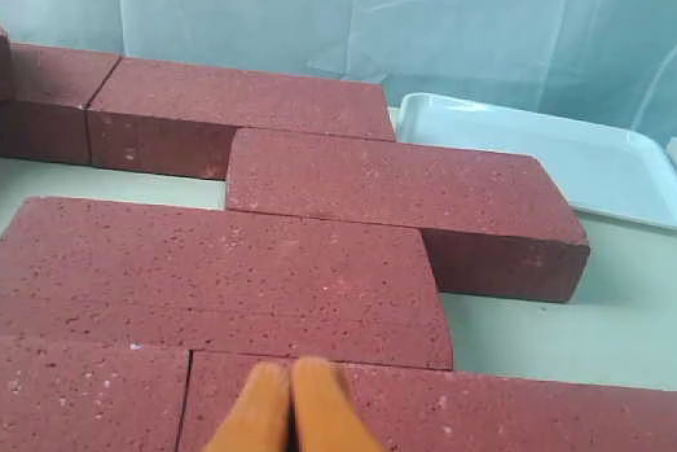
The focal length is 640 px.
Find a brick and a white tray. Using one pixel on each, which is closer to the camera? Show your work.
Brick: at (504, 235), depth ~ 40.0 cm
White tray: at (611, 170), depth ~ 60.2 cm
Comparison: 40.0 < 60.2
Answer: brick
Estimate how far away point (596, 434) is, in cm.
27.8
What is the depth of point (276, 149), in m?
0.46
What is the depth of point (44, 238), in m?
0.34
